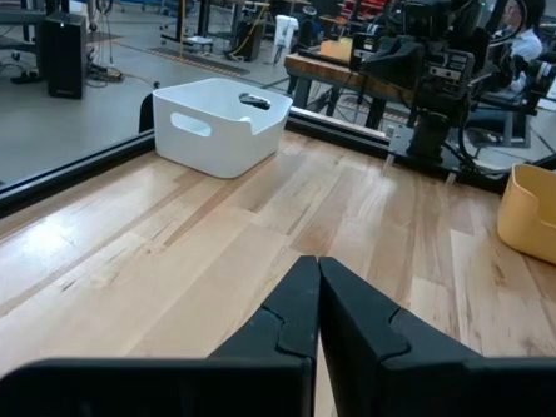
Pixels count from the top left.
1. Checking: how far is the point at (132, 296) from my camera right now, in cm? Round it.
31 centimetres
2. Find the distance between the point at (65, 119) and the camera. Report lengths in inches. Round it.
113 inches
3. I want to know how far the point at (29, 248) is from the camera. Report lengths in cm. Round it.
34 centimetres
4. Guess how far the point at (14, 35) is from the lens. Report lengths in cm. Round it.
365 centimetres
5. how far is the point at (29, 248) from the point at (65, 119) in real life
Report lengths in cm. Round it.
291 centimetres
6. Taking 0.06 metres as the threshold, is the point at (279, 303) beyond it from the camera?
yep
